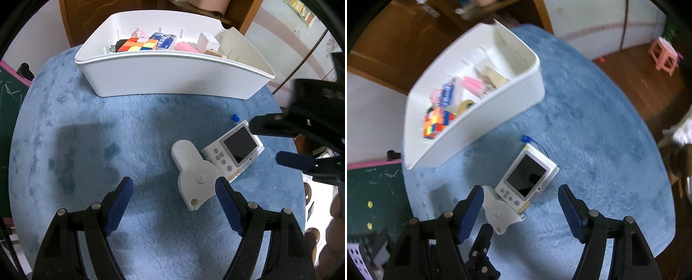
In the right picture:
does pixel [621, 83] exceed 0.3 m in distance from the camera yep
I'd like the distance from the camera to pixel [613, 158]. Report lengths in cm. ~15.0 cm
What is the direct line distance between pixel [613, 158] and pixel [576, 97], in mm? ~104 mm
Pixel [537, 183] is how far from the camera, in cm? ~16.2 cm
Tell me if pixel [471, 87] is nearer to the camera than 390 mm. yep
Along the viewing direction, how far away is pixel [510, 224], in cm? ~17.1 cm
